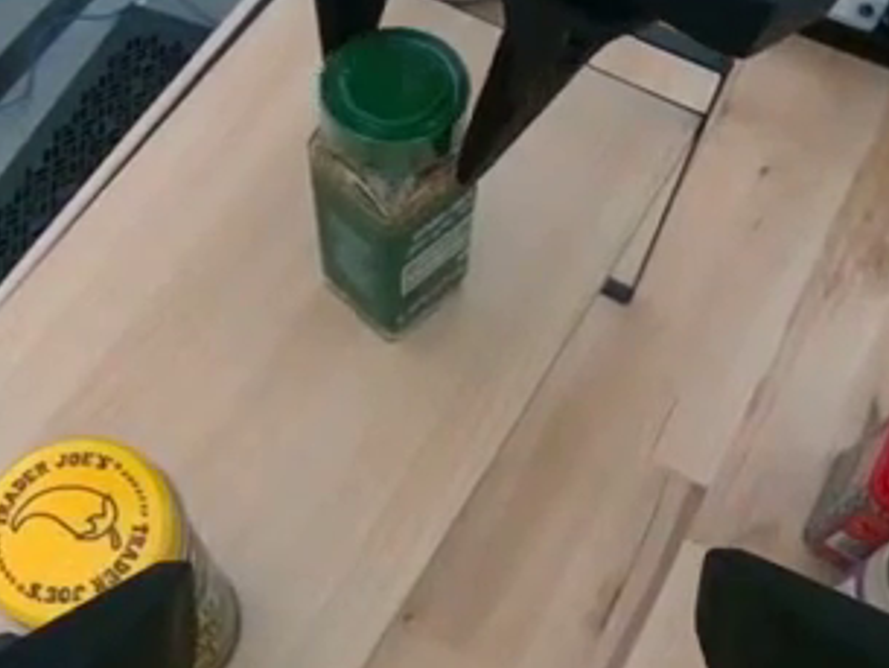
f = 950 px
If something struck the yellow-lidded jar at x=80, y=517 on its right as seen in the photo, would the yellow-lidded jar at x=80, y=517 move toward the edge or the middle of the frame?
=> The edge
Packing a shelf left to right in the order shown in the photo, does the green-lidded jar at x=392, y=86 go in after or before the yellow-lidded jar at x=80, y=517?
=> After
